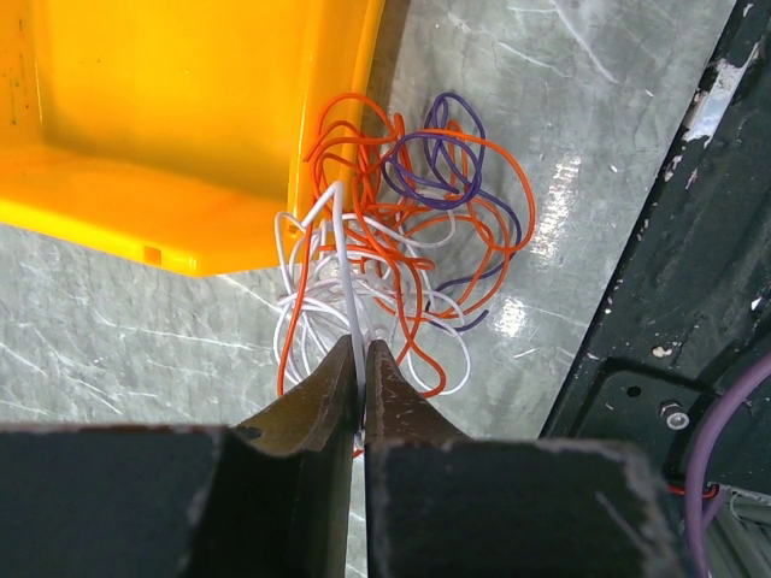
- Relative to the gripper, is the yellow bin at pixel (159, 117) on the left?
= yes
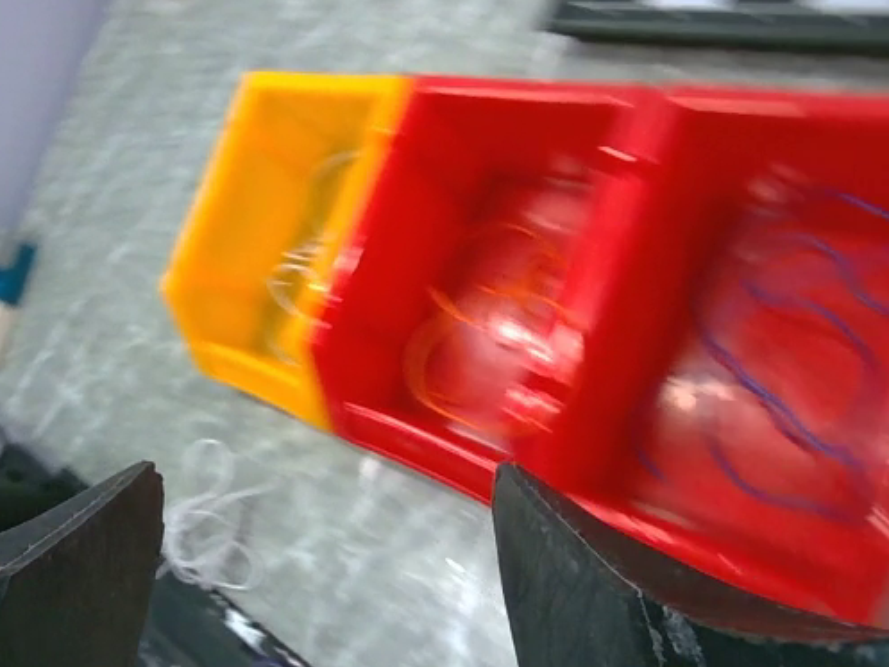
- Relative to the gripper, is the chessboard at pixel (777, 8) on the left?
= no
